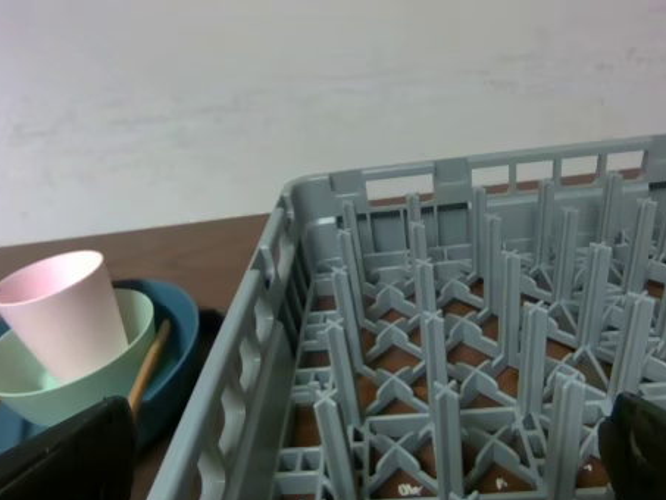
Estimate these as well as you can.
To line up with the cup at (x=53, y=302), the gripper must shift left.
Projected onto the approach axis, the distance from the fingertips to the cup at (x=53, y=302) comes to 20 cm.
